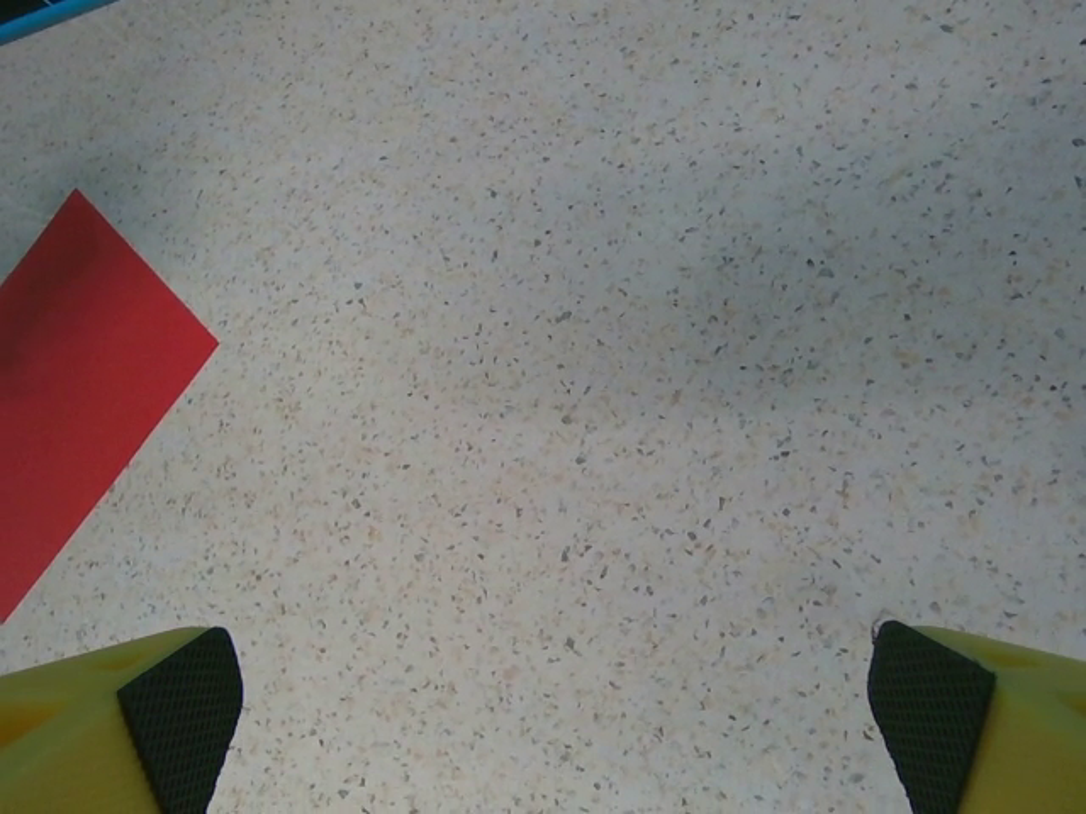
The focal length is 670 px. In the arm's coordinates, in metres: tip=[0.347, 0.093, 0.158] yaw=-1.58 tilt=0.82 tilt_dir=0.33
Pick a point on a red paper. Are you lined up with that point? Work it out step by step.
Red paper: pixel (104, 348)
Where the gripper would land if lowered straight down: (701, 635)
Gap right in the image: about -0.320 m
Gap up in the image: about 0.153 m
Image right, in the arm's axes = (cos(yaw), sin(yaw)) = (cos(-1.58), sin(-1.58)) = (-0.009, -1.000)
Image up, in the arm's axes = (-sin(yaw), cos(yaw)) = (1.000, -0.009)
Move = gap right * image right + gap up * image up = -0.320 * (-0.009, -1.000) + 0.153 * (1.000, -0.009) = (0.156, 0.319) m
Goal = tip + move = (0.347, 0.093) + (0.156, 0.319) = (0.503, 0.412) m
Length of the move = sqrt(0.156^2 + 0.319^2) = 0.355 m
Lined up (within 0.02 m)? 0.355 >= 0.02, so no
